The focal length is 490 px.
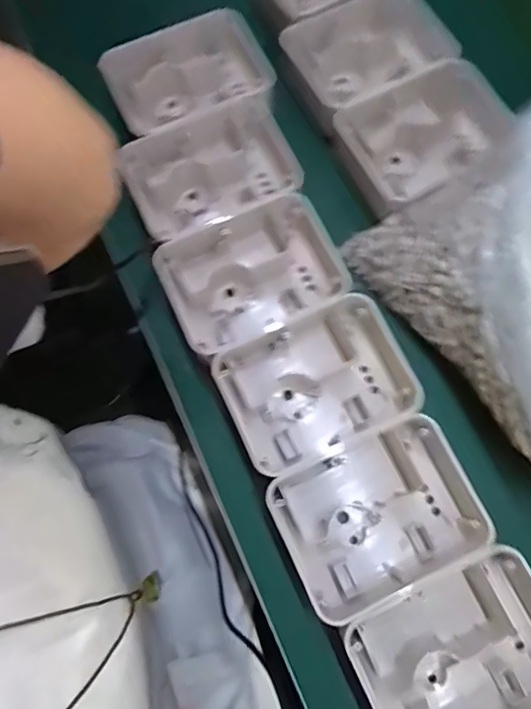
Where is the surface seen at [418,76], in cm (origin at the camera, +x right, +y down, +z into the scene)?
(12.9, -23.5, 41.8)

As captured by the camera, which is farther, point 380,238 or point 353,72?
point 353,72

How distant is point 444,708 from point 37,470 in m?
0.298

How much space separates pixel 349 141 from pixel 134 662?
401mm

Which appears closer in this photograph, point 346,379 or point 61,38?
point 346,379

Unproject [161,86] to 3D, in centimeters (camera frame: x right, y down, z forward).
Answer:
(-9.3, -23.9, 44.2)

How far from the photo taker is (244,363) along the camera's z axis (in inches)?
15.34

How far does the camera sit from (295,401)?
1.251 feet

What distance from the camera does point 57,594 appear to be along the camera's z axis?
24.5cm

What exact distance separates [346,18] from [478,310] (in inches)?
11.76

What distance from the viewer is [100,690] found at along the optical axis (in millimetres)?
242

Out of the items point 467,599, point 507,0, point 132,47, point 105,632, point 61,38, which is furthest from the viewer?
point 507,0

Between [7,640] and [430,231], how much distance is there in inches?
13.56

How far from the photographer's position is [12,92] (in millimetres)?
172

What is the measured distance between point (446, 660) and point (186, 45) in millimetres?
522

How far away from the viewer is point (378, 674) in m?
0.330

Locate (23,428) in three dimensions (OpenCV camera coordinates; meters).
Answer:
(-0.148, 0.045, 0.302)

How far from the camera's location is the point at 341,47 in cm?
44.4

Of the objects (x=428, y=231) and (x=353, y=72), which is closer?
(x=428, y=231)

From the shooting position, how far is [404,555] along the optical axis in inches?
13.72

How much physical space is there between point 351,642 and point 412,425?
149 millimetres

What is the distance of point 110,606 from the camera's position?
273 millimetres

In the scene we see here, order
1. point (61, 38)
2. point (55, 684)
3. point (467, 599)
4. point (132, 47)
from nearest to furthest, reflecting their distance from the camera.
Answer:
point (55, 684), point (467, 599), point (132, 47), point (61, 38)
